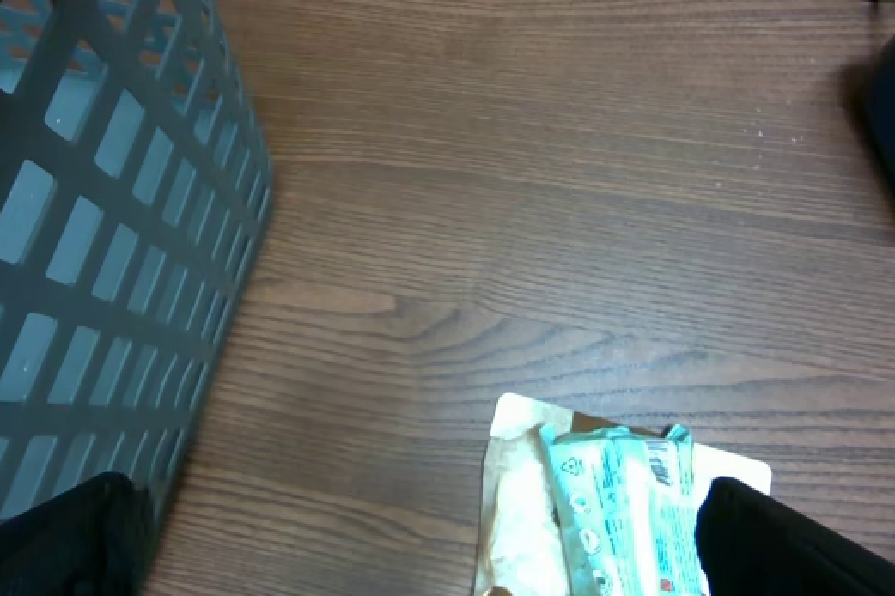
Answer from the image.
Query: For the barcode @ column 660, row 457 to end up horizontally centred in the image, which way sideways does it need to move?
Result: left
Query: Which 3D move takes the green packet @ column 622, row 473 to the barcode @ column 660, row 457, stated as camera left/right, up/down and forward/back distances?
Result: right: 0.9 inches, up: 0.3 inches and forward: 0.2 inches
